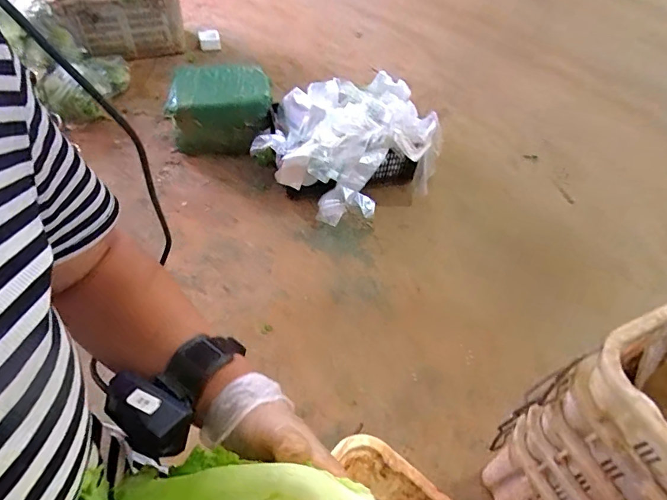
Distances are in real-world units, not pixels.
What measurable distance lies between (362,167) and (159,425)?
1.517 m

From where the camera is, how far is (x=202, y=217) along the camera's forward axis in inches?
66.72

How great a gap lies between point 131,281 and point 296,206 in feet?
4.653

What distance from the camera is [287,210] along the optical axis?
5.662 feet

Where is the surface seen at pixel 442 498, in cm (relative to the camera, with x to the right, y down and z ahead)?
(20.8, 47.5, 81.2)

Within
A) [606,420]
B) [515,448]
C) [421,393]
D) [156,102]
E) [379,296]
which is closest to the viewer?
[606,420]

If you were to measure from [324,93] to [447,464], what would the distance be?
4.606 feet

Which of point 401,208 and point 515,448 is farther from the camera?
point 401,208

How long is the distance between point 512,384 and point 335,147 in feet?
3.323

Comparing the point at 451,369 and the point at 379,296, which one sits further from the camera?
the point at 379,296

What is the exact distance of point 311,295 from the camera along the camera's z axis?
60.34 inches

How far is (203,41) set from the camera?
238.2cm

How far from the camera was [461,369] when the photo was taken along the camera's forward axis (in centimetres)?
137.7

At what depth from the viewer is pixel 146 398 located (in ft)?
0.969

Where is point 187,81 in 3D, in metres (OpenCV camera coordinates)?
(-0.612, -0.707, 1.780)

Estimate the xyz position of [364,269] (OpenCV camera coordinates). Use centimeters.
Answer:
(11.5, 7.1, 156.9)

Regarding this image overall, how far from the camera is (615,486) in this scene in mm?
688

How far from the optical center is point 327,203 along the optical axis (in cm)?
174.4

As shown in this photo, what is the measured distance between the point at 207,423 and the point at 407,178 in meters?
1.605

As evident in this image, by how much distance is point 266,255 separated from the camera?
160.4cm

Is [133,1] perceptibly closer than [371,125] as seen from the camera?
No

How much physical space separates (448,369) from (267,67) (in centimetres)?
189.6

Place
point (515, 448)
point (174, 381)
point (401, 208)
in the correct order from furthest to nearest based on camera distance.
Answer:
point (401, 208)
point (515, 448)
point (174, 381)
